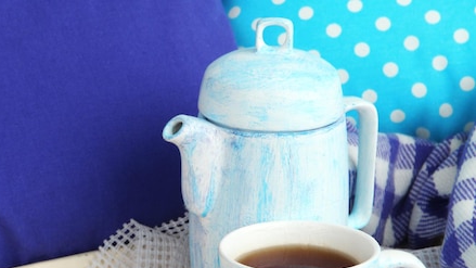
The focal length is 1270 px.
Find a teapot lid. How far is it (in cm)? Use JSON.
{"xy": [271, 87], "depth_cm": 73.7}
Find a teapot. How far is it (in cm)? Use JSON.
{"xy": [269, 148], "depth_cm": 74.6}
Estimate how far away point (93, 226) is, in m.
0.879
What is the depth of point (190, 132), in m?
0.747
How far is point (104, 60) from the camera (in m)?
0.873
